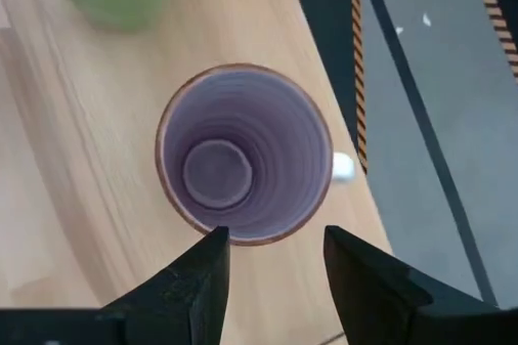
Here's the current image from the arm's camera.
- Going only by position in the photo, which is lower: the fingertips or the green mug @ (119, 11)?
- The fingertips are lower in the photo.
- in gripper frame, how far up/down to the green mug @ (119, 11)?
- It's 106 mm up.
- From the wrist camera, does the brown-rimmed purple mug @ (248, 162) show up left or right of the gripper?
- left
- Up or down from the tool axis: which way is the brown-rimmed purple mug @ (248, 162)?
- It's down.
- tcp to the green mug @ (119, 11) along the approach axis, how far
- Something like 340 mm.
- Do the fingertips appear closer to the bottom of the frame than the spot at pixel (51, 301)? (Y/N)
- N.
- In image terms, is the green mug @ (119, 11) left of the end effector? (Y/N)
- Y
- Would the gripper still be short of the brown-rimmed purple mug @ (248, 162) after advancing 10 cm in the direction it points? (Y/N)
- Y
